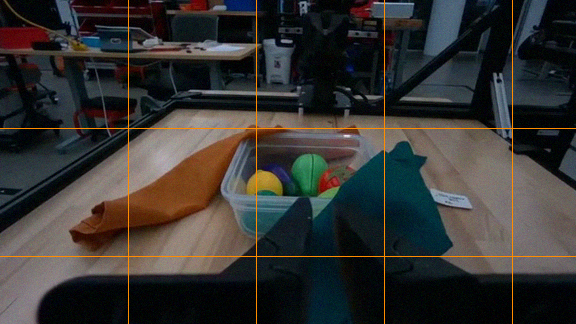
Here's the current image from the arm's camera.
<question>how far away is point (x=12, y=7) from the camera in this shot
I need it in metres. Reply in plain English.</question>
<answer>It's roughly 2.490 m from the lens.</answer>
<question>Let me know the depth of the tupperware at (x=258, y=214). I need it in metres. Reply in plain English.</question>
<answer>Roughly 0.304 m from the viewpoint.</answer>
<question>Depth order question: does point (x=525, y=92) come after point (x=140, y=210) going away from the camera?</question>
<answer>Yes.</answer>
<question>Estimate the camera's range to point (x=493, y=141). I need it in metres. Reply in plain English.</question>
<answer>Approximately 0.601 m.</answer>
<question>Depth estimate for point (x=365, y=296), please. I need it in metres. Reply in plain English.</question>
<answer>0.073 m.</answer>
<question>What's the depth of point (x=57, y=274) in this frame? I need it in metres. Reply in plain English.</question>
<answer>Looks like 0.297 m.</answer>
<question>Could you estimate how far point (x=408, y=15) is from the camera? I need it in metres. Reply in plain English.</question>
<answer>Around 2.225 m.</answer>
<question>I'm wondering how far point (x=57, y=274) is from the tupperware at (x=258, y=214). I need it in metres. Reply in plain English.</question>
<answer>Just about 0.200 m.</answer>
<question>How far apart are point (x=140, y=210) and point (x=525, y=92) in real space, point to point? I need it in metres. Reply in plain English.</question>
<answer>Roughly 4.685 m in a straight line.</answer>
